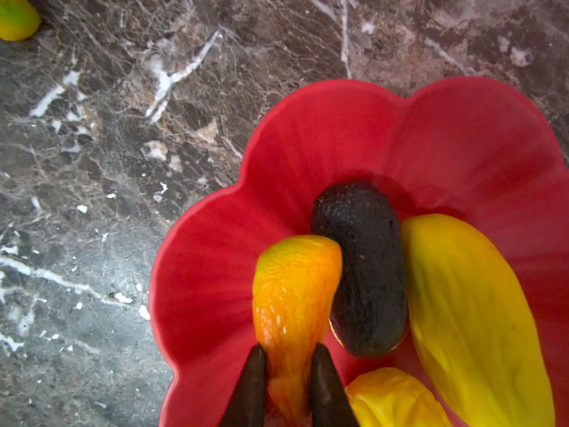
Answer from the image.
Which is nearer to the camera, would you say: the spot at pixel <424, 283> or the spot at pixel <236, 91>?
Going with the spot at pixel <424, 283>.

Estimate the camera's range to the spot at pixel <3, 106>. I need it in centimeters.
It's 15.3 cm away.

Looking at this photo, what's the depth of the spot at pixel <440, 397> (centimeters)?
Roughly 15.4 cm from the viewpoint.

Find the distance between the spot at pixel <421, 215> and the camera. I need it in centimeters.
The spot at pixel <421, 215> sits about 14.8 cm away.

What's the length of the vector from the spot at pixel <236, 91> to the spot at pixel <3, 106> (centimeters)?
Around 14.5 cm.

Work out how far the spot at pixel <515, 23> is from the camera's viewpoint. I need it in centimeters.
I'd say 16.9 cm.

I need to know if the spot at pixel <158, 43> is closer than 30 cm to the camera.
yes

